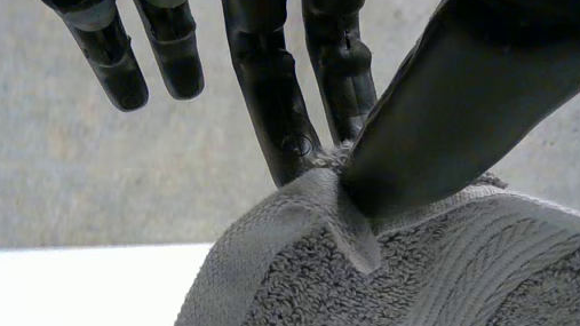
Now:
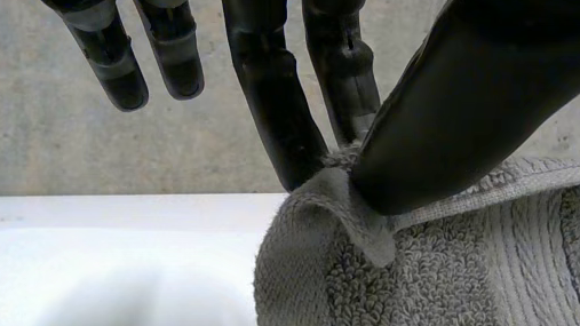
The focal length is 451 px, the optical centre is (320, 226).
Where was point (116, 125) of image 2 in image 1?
[12, 138]
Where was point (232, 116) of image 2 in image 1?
[115, 127]
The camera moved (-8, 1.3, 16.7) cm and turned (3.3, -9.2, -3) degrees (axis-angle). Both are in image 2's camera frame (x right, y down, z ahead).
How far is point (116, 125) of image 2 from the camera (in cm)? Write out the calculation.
In image 1: (12, 138)
Lens distortion: small
Without the rotation = (12, 138) rotated by (-3.3, 9.2, 3) degrees = (114, 159)
Shift in y = 159 - 125 = 34 px
Pixels from centre = 159 - 226 = -67 px
Depth = (focal length · move down - pixels from centre · move ahead) / shift = (451 · 1.3 - (-67) · 16.7) / 34 = (586.3 - (-1118.9)) / 34 = 1705.2 / 34 = 50.2 cm
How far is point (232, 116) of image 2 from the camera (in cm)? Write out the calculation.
In image 1: (115, 127)
Lens distortion: small
Without the rotation = (115, 127) rotated by (-3.3, 9.2, 3) degrees = (203, 151)
Shift in y = 151 - 116 = 35 px
Pixels from centre = 151 - 226 = -75 px
Depth = (focal length · move down - pixels from centre · move ahead) / shift = (451 · 1.3 - (-75) · 16.7) / 35 = (586.3 - (-1252.5)) / 35 = 1838.8 / 35 = 52.5 cm
